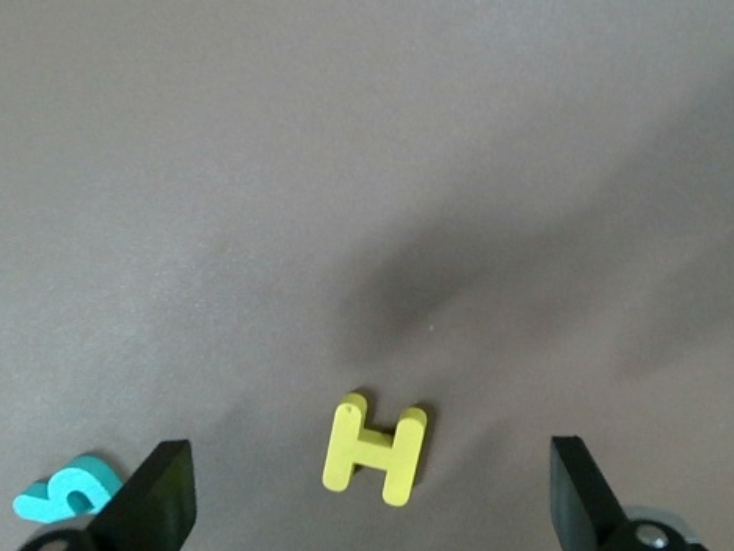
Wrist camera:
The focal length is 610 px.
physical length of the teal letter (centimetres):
3.4
